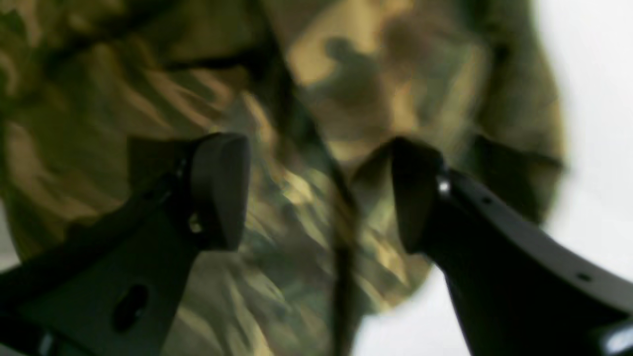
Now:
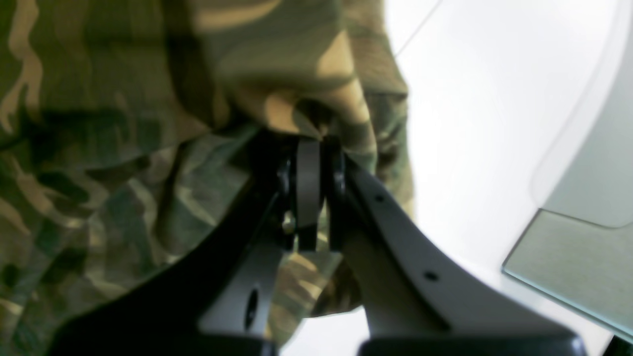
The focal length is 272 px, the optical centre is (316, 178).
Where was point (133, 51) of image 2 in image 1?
out of view
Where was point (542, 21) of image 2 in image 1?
out of view
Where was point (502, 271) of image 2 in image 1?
out of view
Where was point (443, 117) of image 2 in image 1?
[590, 26]
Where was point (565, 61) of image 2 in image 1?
out of view
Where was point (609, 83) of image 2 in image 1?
out of view
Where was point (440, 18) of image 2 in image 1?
out of view
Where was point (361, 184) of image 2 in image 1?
on the gripper
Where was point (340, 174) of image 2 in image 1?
on the gripper
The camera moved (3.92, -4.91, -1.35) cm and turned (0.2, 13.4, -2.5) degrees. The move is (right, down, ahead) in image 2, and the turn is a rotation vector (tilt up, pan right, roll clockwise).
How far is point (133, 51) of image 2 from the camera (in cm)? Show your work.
In image 1: out of view, so can't triangulate
Estimated depth: about 12.5 cm
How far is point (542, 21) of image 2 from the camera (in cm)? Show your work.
In image 1: out of view, so can't triangulate
Estimated depth: about 29.1 cm
